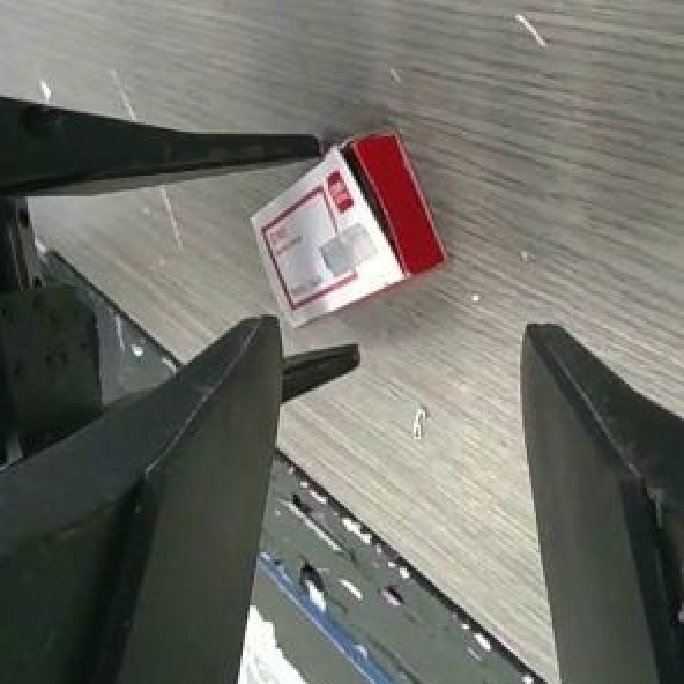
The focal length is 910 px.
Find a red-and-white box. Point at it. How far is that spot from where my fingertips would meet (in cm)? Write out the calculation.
Where the fingertips would meet: at (399, 336), depth ≈ 14.9 cm
Red-and-white box: at (350, 229), depth ≈ 23.7 cm
Ahead = object depth - fingertip depth = 23.7 - 14.9 = 8.8 cm
Right of the fingertips ≈ -1.4 cm
Down from the fingertips ≈ -1.7 cm
Distance = sqrt(ahead^2 + right^2 + down^2) = sqrt(8.8^2 + (-1.4)^2 + (-1.7)^2) = 9.1 cm
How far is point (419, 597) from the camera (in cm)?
29.0
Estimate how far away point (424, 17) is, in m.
0.214
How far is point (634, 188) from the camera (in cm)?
17.8
